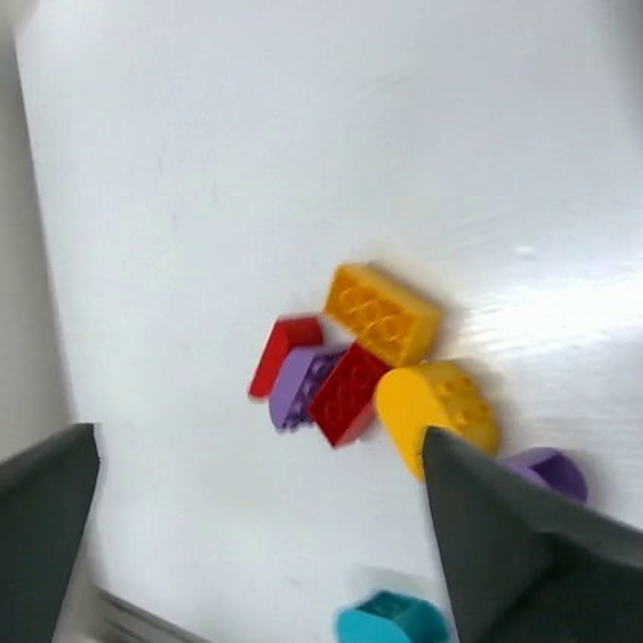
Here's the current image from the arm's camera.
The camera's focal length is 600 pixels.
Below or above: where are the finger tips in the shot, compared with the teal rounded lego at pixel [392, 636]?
Above

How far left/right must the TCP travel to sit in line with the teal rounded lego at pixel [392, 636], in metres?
0.067 m to the right

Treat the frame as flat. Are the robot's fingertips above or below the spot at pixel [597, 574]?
Above

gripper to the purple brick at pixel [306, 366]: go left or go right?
Right

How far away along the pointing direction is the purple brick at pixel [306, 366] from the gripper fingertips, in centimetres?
14.6 cm

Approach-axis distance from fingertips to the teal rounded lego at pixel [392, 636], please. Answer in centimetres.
1.6 cm

